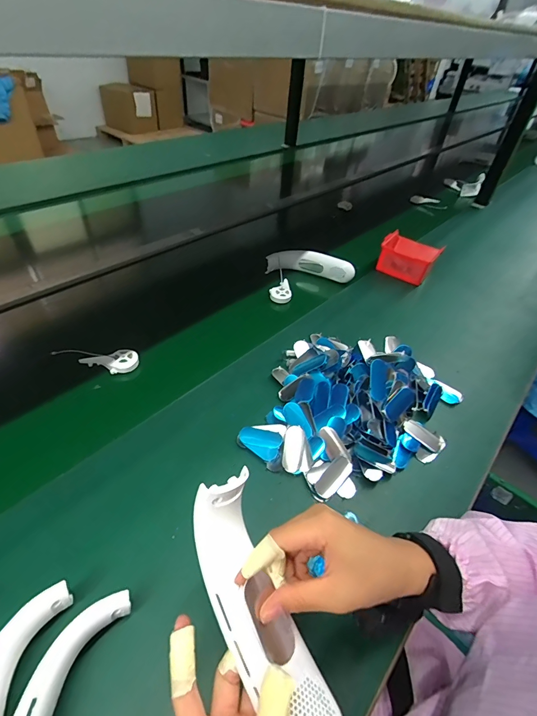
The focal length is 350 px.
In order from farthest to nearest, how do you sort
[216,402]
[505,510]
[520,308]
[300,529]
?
[520,308]
[505,510]
[216,402]
[300,529]

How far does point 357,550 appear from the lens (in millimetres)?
259

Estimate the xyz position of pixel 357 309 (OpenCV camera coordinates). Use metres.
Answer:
(0.197, -0.108, 0.782)

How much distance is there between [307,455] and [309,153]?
2.440 m

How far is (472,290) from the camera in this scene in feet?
2.729

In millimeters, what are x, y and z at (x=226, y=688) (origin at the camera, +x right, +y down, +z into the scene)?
(-29, 230, 245)

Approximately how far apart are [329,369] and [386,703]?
1.290 ft

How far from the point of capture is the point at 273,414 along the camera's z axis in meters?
0.499

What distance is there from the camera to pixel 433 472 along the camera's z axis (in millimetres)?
464

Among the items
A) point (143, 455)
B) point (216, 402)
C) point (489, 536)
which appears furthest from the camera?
point (216, 402)

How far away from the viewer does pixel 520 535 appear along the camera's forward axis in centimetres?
33.5

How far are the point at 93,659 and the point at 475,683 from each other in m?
0.308

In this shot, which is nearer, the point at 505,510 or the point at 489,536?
the point at 489,536

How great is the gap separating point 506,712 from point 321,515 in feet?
0.503

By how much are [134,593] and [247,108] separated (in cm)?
282.8

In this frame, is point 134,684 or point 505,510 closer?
point 134,684

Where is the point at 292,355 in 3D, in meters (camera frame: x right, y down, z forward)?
(0.040, -0.004, 0.590)

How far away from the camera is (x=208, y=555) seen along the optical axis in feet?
0.870

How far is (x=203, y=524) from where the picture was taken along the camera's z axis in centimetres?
26.5

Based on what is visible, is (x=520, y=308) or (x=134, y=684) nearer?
(x=134, y=684)

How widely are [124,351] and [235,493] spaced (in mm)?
395

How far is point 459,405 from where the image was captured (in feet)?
1.807

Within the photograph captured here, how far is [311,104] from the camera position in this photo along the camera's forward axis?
6.838 ft
